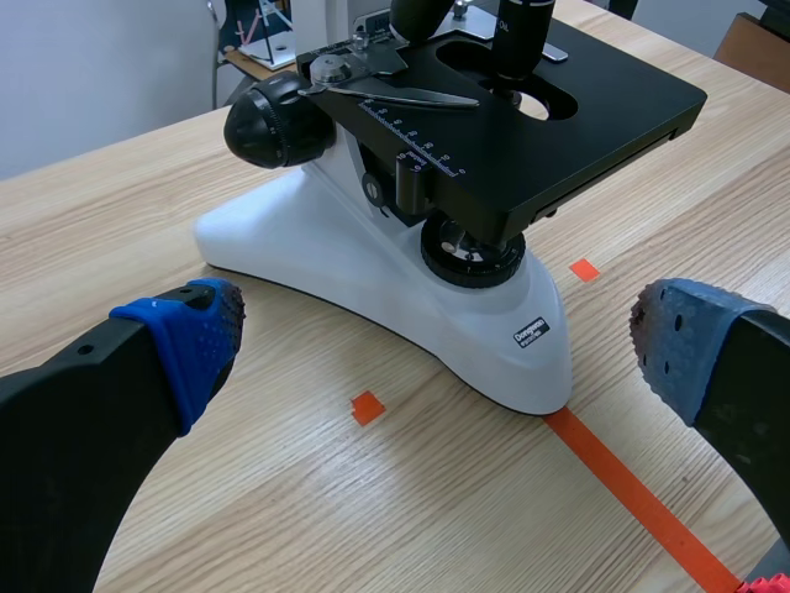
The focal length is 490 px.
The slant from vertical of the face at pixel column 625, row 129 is 87°.
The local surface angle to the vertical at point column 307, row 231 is 66°.
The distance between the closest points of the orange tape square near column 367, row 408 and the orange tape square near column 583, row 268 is 19.8 centimeters.
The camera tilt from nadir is 38°.
